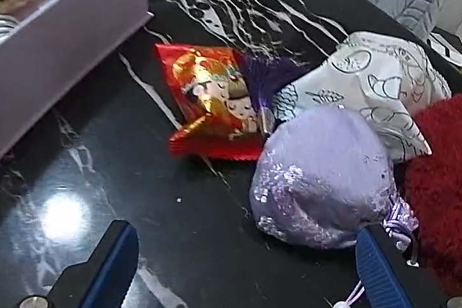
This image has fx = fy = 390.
(1) To pan the camera from the red snack packet at pixel column 209, row 101 toward the lilac drawstring pouch, which way should it not turn, left or right? Return JSON.
Solution: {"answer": "left"}
(2) Suppose the lilac drawstring pouch and a cup placed at the exact middle of the image trade positions. Which way does the lilac drawstring pouch travel, right or left? Return JSON.
Solution: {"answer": "left"}
(3) Which of the red snack packet at pixel column 209, row 101 or the lilac drawstring pouch sits with a smaller gap to the image's upper border? Return JSON.
Solution: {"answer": "the red snack packet"}
